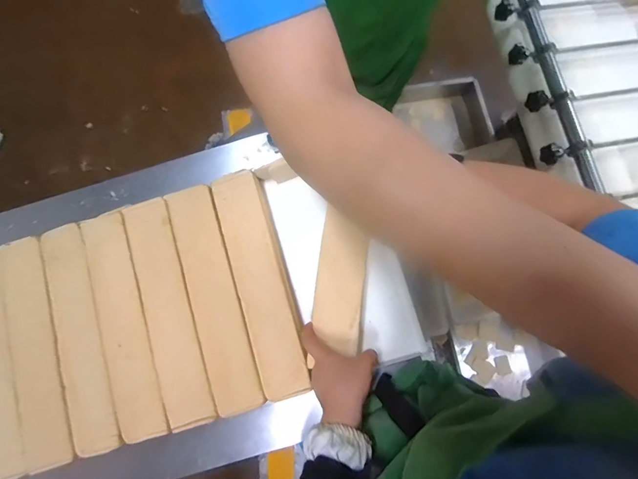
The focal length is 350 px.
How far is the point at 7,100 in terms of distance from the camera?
131.5 cm

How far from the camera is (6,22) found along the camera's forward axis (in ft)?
4.012

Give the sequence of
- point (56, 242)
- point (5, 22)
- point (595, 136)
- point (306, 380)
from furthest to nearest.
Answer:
1. point (5, 22)
2. point (595, 136)
3. point (56, 242)
4. point (306, 380)

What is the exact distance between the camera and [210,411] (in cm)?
51.1

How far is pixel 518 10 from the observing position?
0.631 meters

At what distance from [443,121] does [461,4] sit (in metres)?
0.439

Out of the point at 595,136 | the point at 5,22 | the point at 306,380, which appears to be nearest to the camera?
the point at 306,380

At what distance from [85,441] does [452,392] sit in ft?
1.701

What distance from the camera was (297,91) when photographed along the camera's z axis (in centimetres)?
22.3

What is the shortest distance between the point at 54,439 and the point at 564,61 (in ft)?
3.469

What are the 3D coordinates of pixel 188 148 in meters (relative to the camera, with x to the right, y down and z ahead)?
(-0.594, -0.413, 1.601)

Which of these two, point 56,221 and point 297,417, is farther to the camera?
point 56,221

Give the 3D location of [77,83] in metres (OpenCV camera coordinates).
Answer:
(-0.938, -0.606, 1.363)

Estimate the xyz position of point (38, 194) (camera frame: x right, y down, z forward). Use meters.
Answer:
(-1.117, -0.180, 1.396)

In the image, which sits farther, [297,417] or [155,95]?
[155,95]

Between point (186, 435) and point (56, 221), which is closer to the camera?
point (186, 435)

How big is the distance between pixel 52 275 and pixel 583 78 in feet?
3.268

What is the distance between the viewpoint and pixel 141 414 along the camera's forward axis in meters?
0.512

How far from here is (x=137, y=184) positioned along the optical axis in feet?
2.049

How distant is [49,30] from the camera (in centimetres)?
126.4

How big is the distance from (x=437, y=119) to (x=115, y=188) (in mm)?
1376

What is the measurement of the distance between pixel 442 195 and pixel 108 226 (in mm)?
556

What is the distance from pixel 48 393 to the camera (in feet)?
1.700
